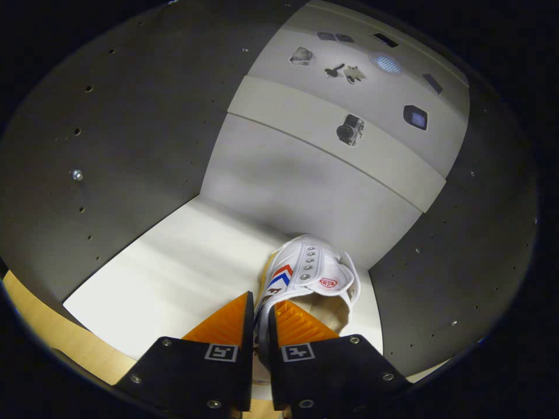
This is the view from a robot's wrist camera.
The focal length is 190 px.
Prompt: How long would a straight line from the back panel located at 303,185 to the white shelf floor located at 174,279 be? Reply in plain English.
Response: Best guess: 0.212 m.

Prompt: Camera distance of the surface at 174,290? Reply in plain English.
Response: The surface at 174,290 sits about 0.142 m away.

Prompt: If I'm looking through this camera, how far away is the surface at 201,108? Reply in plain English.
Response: Around 0.174 m.

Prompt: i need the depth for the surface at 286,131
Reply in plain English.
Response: I'd estimate 0.239 m.

